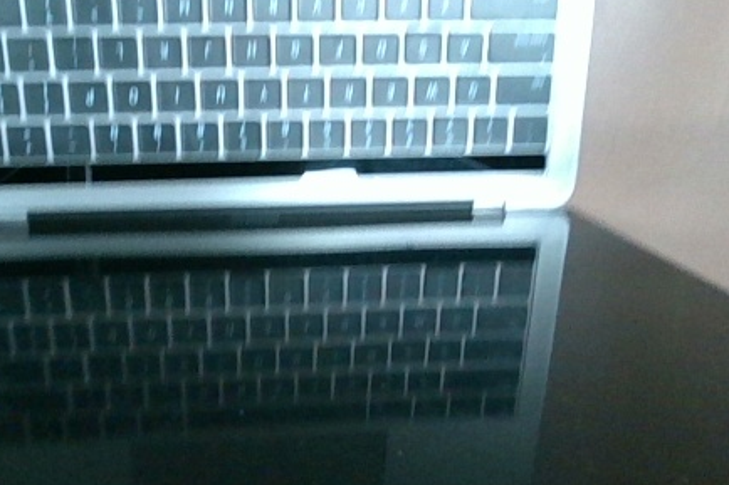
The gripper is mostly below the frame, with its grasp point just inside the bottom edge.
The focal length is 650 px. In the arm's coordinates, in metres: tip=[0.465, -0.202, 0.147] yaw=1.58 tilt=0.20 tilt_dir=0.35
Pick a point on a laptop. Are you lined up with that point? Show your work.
Laptop: at (150, 15)
Spot straight below the gripper: (234, 276)
Error right in the image: about -0.031 m
Error up in the image: about 0.117 m
Image right, in the arm's axes = (cos(yaw), sin(yaw)) = (cos(1.58), sin(1.58)) = (-0.009, 1.000)
Image up, in the arm's axes = (-sin(yaw), cos(yaw)) = (-1.000, -0.009)
Move = error right * image right + error up * image up = -0.031 * (-0.009, 1.000) + 0.117 * (-1.000, -0.009) = (-0.117, -0.032) m
Goal = tip + move = (0.465, -0.202) + (-0.117, -0.032) = (0.348, -0.234) m
Distance to move = sqrt((-0.117)^2 + (-0.032)^2) = 0.121 m
Lined up (within 0.02 m)? 0.121 >= 0.02, so no
